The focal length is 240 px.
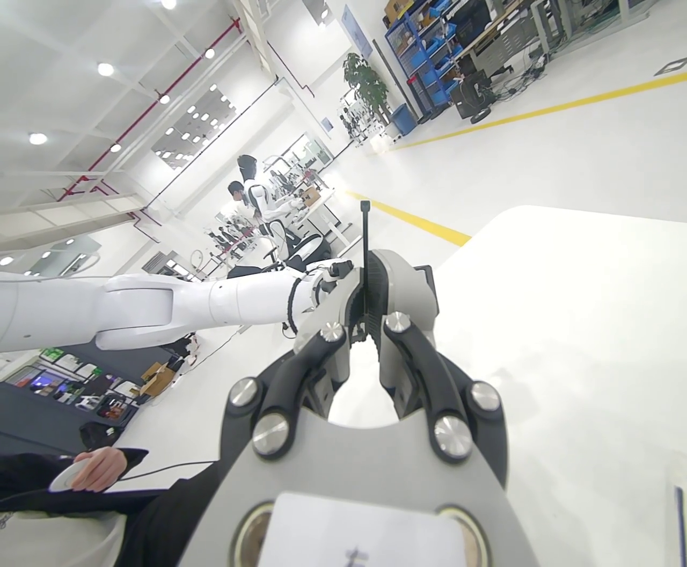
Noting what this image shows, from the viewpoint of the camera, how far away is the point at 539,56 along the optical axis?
3045 mm

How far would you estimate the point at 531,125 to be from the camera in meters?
2.15

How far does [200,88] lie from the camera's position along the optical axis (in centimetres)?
508.3

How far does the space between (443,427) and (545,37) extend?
4483 millimetres

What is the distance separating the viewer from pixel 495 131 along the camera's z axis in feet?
8.37

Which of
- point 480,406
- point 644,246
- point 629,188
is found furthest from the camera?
point 629,188

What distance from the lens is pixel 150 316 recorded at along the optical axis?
1.199ft

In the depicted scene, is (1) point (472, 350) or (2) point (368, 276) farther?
(1) point (472, 350)

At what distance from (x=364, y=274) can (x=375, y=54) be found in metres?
5.79

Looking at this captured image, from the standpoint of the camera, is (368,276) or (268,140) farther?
(268,140)

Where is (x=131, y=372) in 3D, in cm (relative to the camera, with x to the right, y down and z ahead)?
(-368.3, 170.5, 377.9)

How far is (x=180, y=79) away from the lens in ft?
15.36

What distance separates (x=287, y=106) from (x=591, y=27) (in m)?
5.27

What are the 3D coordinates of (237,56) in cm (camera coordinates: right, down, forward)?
(-269.1, -442.4, 507.8)

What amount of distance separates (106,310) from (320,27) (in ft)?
22.02

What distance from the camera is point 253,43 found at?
4943 mm

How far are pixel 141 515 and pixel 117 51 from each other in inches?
227.29

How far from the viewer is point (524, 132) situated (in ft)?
7.06

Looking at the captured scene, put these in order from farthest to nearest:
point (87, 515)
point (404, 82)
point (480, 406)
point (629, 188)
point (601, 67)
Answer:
point (404, 82), point (601, 67), point (629, 188), point (87, 515), point (480, 406)

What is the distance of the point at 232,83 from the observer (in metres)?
5.22

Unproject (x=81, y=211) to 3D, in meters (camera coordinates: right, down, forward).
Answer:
(-5.441, -1.035, 4.596)

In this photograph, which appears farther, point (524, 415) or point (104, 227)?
point (104, 227)

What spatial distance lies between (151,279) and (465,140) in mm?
3389
